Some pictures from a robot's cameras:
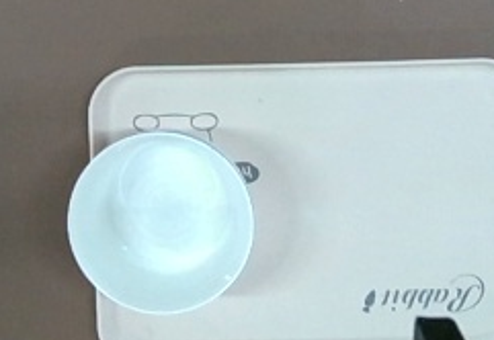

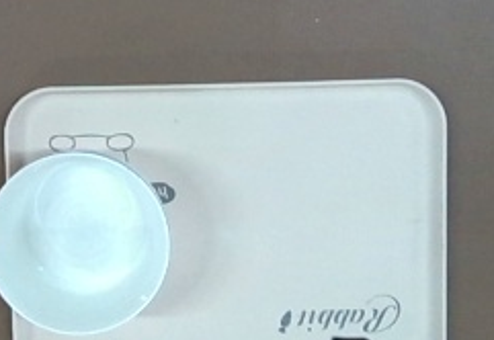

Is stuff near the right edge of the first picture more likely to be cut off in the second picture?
no
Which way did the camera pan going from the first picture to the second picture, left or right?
right
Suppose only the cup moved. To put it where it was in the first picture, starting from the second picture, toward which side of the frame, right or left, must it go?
right
